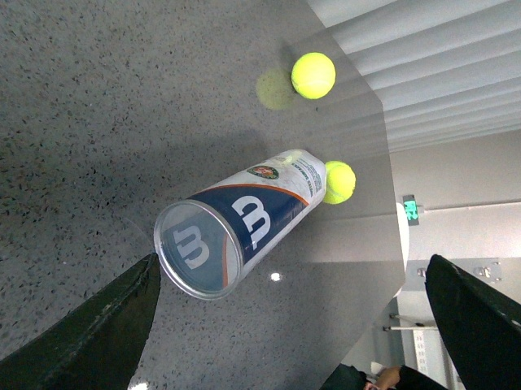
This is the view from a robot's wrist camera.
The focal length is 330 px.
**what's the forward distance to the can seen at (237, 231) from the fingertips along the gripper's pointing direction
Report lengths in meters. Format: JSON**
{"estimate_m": 0.079}

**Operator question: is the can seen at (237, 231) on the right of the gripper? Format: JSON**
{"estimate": false}

